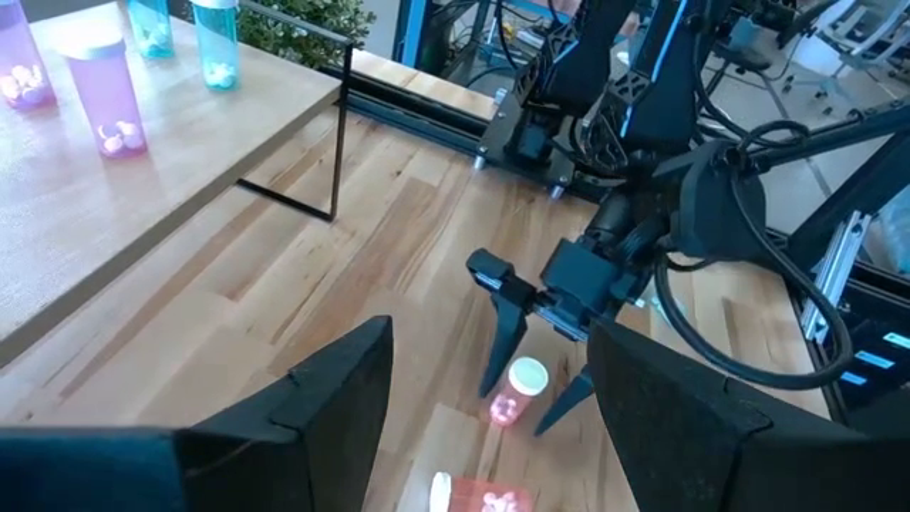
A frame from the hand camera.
Input: Tell me whether the capped pink bottle at (518, 391) sits left of the fingers.
Output: No.
Input: Is the capped pink bottle at (518, 391) beyond where the jaws end up after a 0.35 m advance along their pointing direction?
Output: No.
